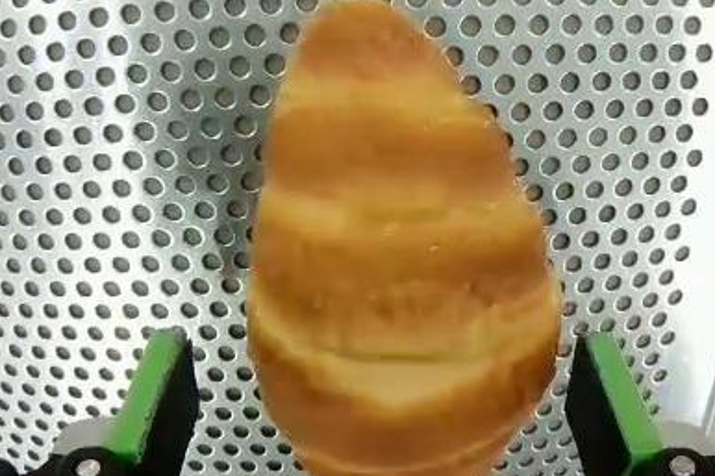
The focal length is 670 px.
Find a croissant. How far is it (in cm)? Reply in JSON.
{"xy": [406, 297], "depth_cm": 11.9}
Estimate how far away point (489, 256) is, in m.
0.12
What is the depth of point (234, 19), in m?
0.14
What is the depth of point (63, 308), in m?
0.17
